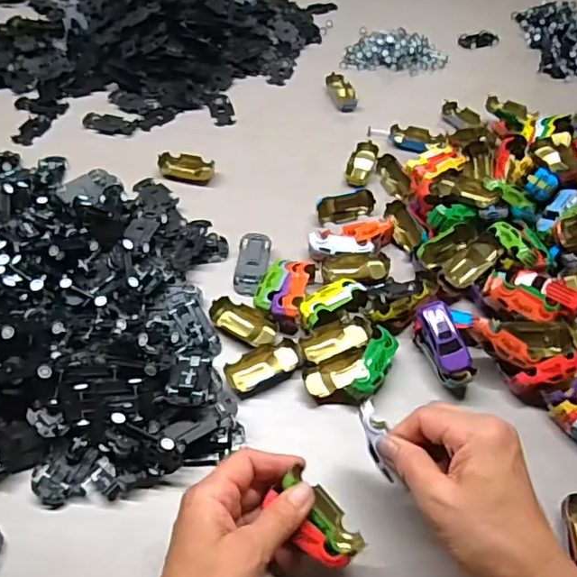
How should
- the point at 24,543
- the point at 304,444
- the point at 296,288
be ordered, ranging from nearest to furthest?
the point at 24,543 < the point at 304,444 < the point at 296,288

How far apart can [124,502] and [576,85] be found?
30.72 inches

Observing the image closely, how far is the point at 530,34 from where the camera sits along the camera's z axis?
0.821 metres

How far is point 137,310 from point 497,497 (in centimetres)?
33.2

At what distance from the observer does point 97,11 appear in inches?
28.10

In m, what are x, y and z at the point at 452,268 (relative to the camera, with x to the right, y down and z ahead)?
(0.160, -0.020, 0.525)

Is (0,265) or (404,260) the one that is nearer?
(0,265)

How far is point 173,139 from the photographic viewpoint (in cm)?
65.1

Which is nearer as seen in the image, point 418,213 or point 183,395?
point 183,395

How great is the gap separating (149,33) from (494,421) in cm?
63.3

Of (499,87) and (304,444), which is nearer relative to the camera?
(304,444)

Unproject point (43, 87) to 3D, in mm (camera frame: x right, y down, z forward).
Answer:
(-318, -261, 696)

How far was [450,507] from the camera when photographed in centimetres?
29.1

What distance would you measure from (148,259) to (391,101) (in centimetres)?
40.0

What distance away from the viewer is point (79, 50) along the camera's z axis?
71.3 cm

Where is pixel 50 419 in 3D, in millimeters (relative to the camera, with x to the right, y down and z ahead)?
(-171, 94, 393)

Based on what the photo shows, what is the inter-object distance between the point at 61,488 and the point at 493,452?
0.293 m

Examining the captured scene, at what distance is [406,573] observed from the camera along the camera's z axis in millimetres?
379

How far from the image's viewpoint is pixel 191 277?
519 millimetres

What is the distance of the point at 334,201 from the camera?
0.579 m

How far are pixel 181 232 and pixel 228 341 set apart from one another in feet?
0.415

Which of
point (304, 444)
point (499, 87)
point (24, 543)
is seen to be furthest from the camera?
point (499, 87)

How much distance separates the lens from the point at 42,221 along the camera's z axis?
47.8cm
